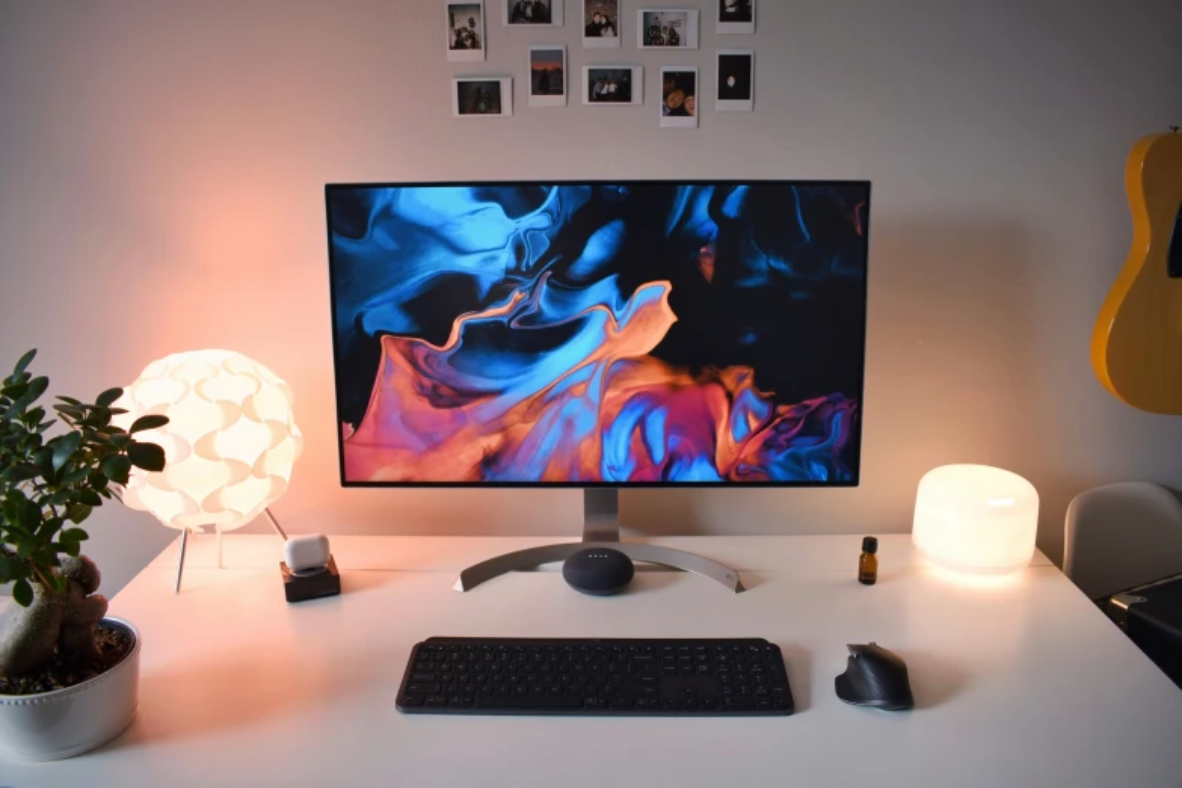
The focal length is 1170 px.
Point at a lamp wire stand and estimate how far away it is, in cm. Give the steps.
Pixel: (219, 547)
Opposite edges: (177, 563), (278, 521)
Span in pixels = √((278 - 177)² + (563 - 521)²) = 109 px
True span ≈ 13.5 cm
Distance from the camera = focal length × true span / span in pixels = 1170 × 13.5 / 109 = 144.9 cm
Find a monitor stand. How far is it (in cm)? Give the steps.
Pixel: (598, 536)
Opposite edges: (462, 572), (737, 572)
Span in pixels = 737 - 462 = 275 px
True span ≈ 34.9 cm
Distance from the camera = focal length × true span / span in pixels = 1170 × 34.9 / 275 = 148.5 cm
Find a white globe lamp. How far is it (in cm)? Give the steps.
Pixel: (213, 441)
Opposite edges: (177, 586), (219, 350)
Span in pixels = √((219 - 177)² + (586 - 350)²) = 240 px
True span ≈ 28.4 cm
Distance from the camera = focal length × true span / span in pixels = 1170 × 28.4 / 240 = 138.4 cm
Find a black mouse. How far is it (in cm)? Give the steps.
Pixel: (876, 680)
Opposite edges: (846, 666), (914, 698)
Span in pixels = √((914 - 846)² + (698 - 666)²) = 75 px
True span ≈ 7.7 cm
Distance from the camera = focal length × true span / span in pixels = 1170 × 7.7 / 75 = 120.1 cm
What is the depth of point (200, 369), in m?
1.395
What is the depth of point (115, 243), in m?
1.603
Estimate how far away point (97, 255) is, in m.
1.607
